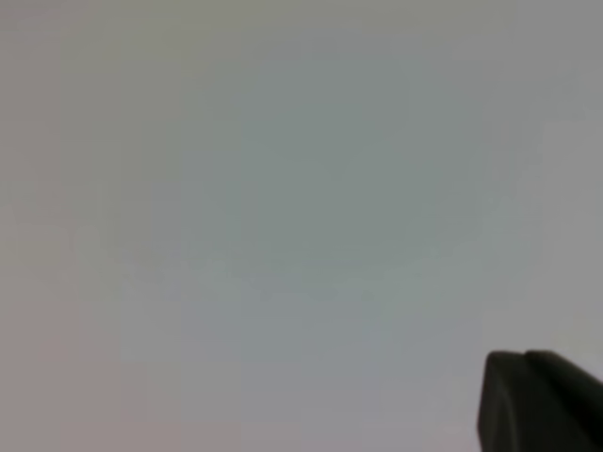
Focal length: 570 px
Q: Distance of point (516, 59) from the lens? (in m) Answer in a sentence.
A: From the viewpoint of this photo, point (516, 59) is 0.479 metres away.
Q: distance from point (516, 59) to point (244, 36)? (in m) Answer in a sentence.
A: Point (244, 36) lies at a distance from point (516, 59) of about 0.227 metres.
Q: Estimate the distance from the camera to point (244, 36). (in m) Tell me briefly.
A: The depth of point (244, 36) is 0.484 metres.
Q: From the camera, how far is point (466, 222)? (in m) Tell me briefly.
A: Point (466, 222) lies at roughly 0.508 metres from the camera.
Q: Find the distance between point (23, 127) and the camera. (in m) Tell me briefly.
A: The camera's distance to point (23, 127) comes out to 0.505 metres.
